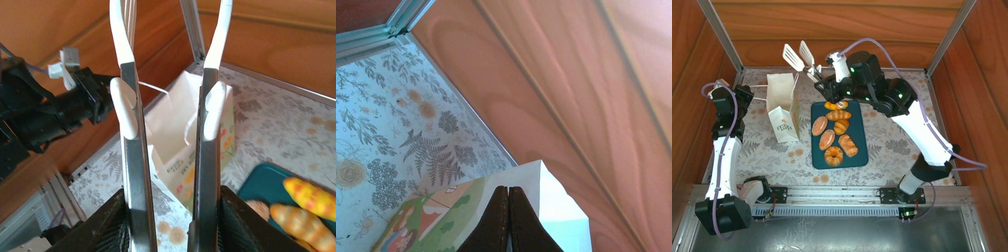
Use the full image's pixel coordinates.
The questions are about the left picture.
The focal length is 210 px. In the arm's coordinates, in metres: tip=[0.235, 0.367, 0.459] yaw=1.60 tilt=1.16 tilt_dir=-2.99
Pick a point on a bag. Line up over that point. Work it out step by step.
Bag: pixel (178, 136)
Spot straight below the gripper: (172, 196)
Error right in the image ≈ -0.067 m, after correcting for the viewing angle (in raw pixels, the point is right of the landing spot)
Error up in the image ≈ 0.262 m
Image right, in the arm's axes = (cos(yaw), sin(yaw)) = (cos(1.60), sin(1.60)) = (-0.029, 1.000)
Image up, in the arm's axes = (-sin(yaw), cos(yaw)) = (-1.000, -0.029)
Move = error right × image right + error up × image up = -0.067 × (-0.029, 1.000) + 0.262 × (-1.000, -0.029) = (-0.260, -0.075) m
New position = tip + move = (0.235, 0.367) + (-0.260, -0.075) = (-0.025, 0.292) m
Length of the move = √((-0.260)² + (-0.075)²) = 0.271 m
Lined up to begin with (within 0.02 m)? 0.271 ≥ 0.02, so no
